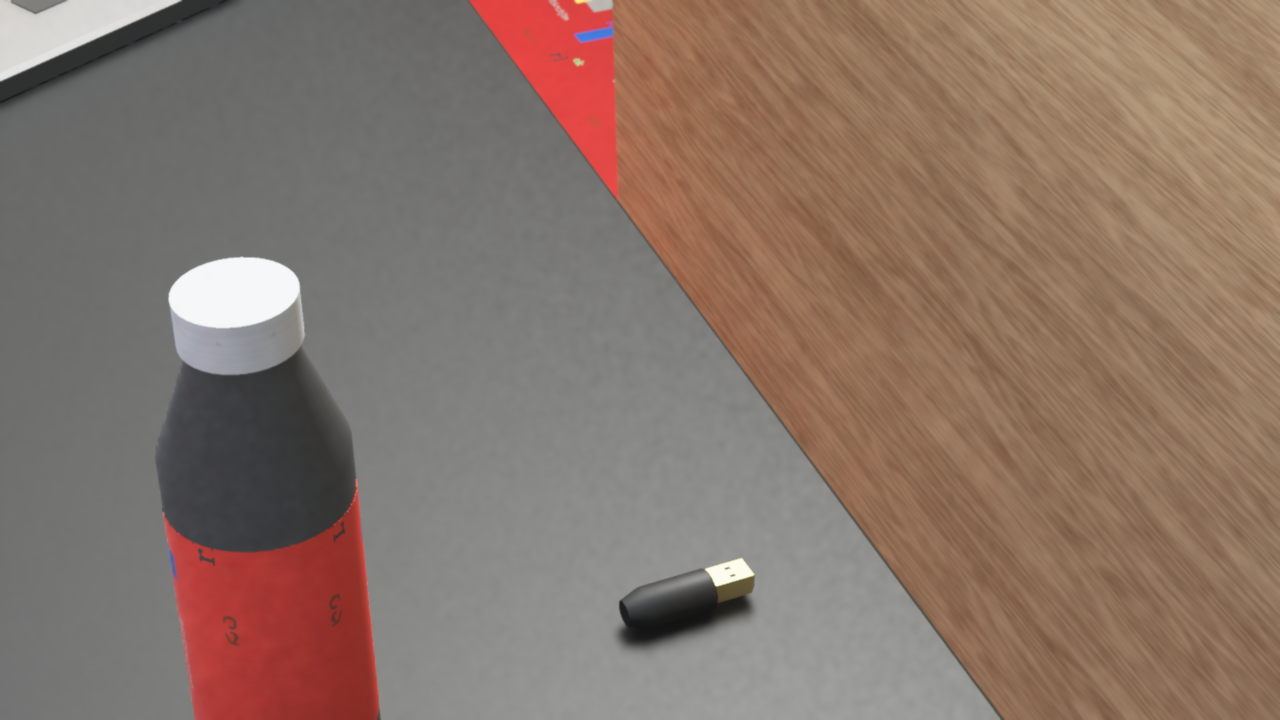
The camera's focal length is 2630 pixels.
[request] Compare the depth of the bottle at pixel [262, 508] and the plug at pixel [685, 594]; which is closer to the camera?
[reply] the bottle
[request] Can you tell how far the spot at pixel [641, 90] is from the camera in inches? No need to be exact.
[reply] about 64 inches
[request] Compute the depth of the spot at pixel [372, 425] in camera coordinates. Measure in inches. No need to be exact.
[reply] about 32 inches
[request] Given the spot at pixel [279, 667] and the spot at pixel [374, 17], return the one farther from the camera.
[reply] the spot at pixel [374, 17]
[request] I need to know: is the spot at pixel [281, 321] nearer the camera than the spot at pixel [337, 301] is? (Y/N)
[reply] Y
[request] Please estimate how far the spot at pixel [641, 90] lies from the plug at pixel [685, 594]. Measure in inches. No need to be exact.
[reply] about 37 inches
[request] Could you estimate how far the spot at pixel [340, 595] is from the camera in inches? No need to be exact.
[reply] about 25 inches
[request] What is the Euclidean distance between the spot at pixel [374, 17] and the bottle at pixel [262, 508] in inches? No need to be exact.
[reply] about 18 inches
